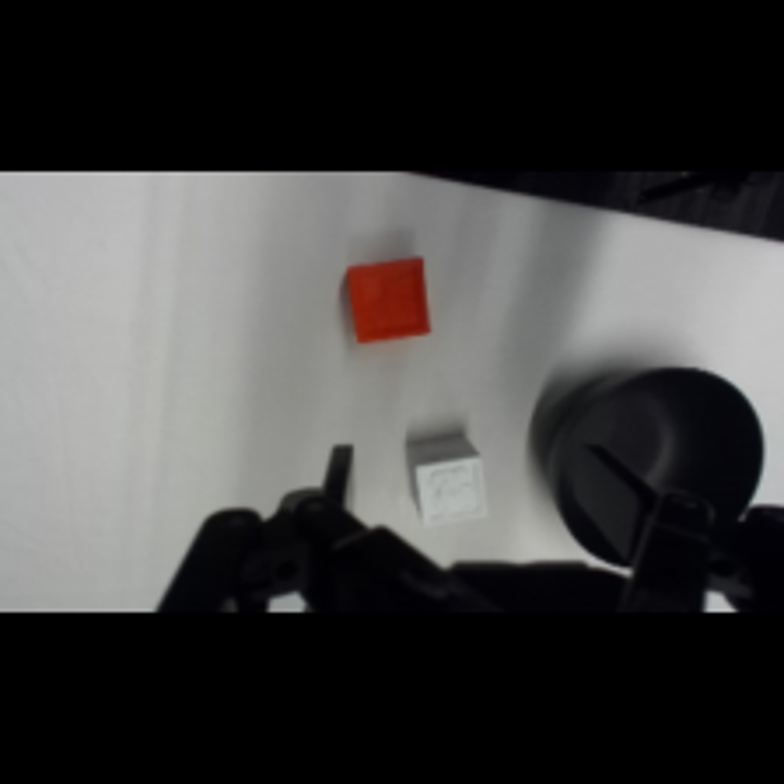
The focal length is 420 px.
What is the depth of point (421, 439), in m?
0.39
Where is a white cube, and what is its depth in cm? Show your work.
Position in the image: (449, 488)
Edge pixels: (413, 486), (482, 476)
Apparent size = sqrt((482 - 413)^2 + (486 - 476)^2) = 70 px
Actual size: about 5.8 cm
Distance from the camera = focal length * actual size / apparent size = 420 * 5.8 / 70 = 34.8 cm
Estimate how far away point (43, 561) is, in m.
0.38
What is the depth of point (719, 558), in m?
0.10
